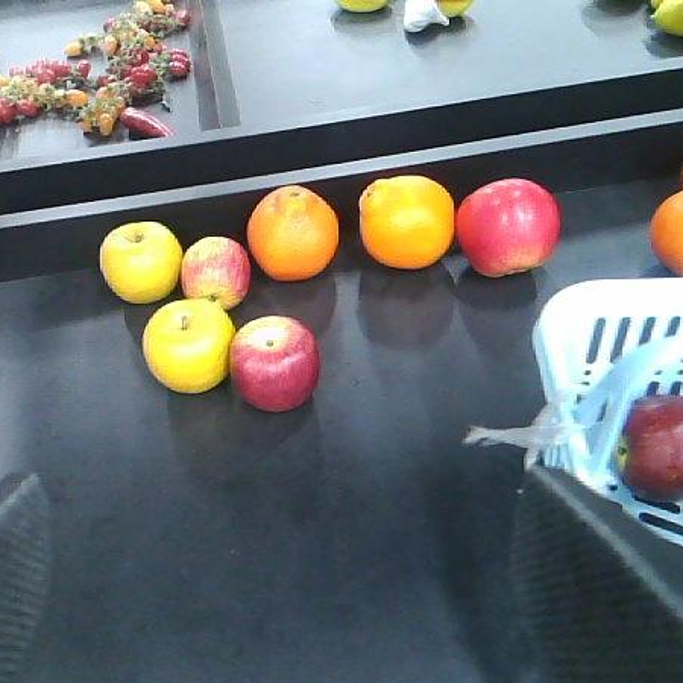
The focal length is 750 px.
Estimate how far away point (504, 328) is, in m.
0.692
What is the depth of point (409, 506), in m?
0.568
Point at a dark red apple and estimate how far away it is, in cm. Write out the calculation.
Location: (682, 446)
Edge pixels: (679, 395), (679, 498)
Size in the image = 498 - 395 = 103 px
Physical size: about 7.1 cm
Depth = focal length * physical size / size in the image = 750 * 7.1 / 103 = 51.7 cm
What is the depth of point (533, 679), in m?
0.474
